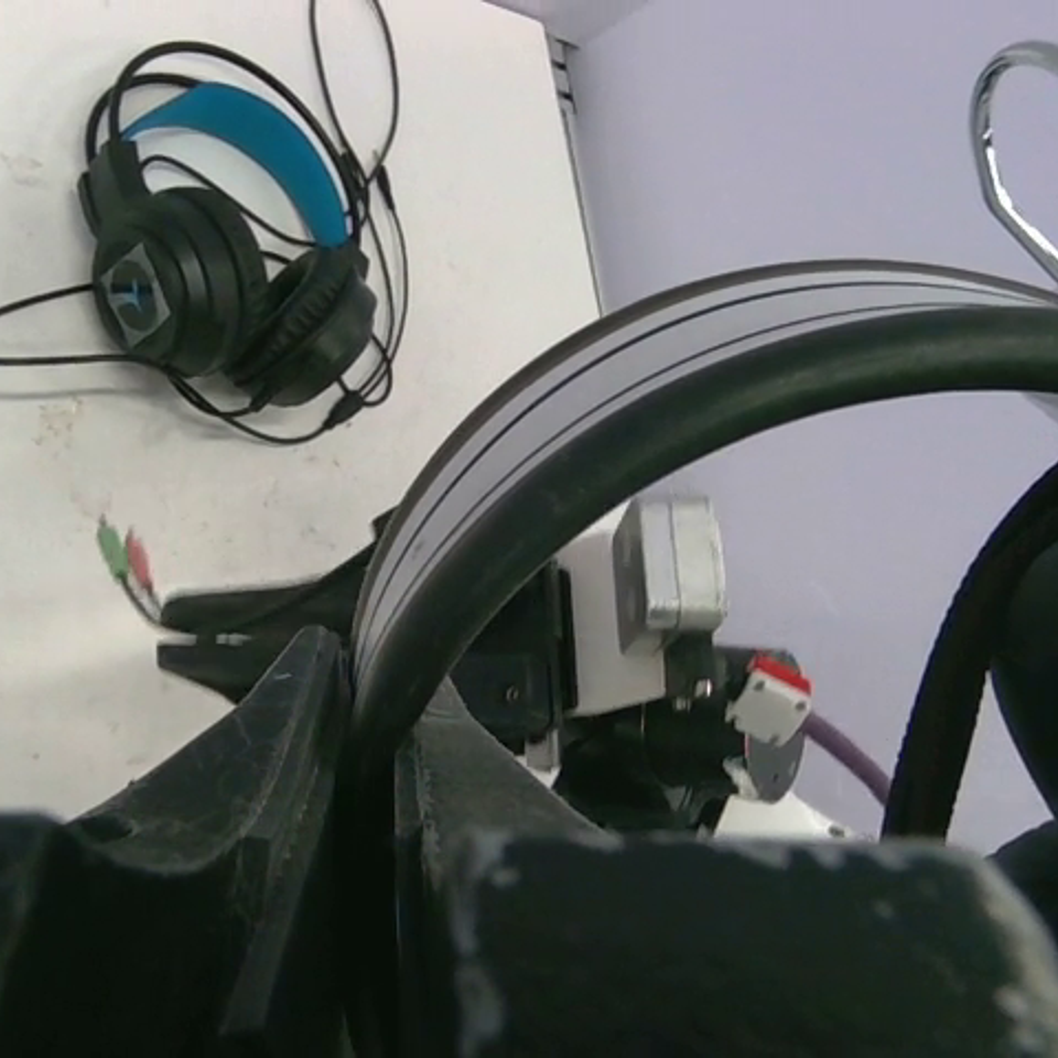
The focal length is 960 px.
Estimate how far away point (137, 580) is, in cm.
54.5
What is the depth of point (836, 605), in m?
0.804
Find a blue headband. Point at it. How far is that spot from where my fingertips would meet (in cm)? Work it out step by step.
Where the fingertips would meet: at (371, 649), depth ≈ 14.9 cm
Blue headband: at (219, 111), depth ≈ 58.7 cm
Forward = object depth - fingertip depth = 58.7 - 14.9 = 43.8 cm
Right of the fingertips ≈ -10.9 cm
Down from the fingertips ≈ -28.2 cm
Total distance = √(forward² + right² + down²) = √(43.8² + (-10.9)² + (-28.2)²) = 53.2 cm
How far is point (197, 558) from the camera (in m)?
0.573
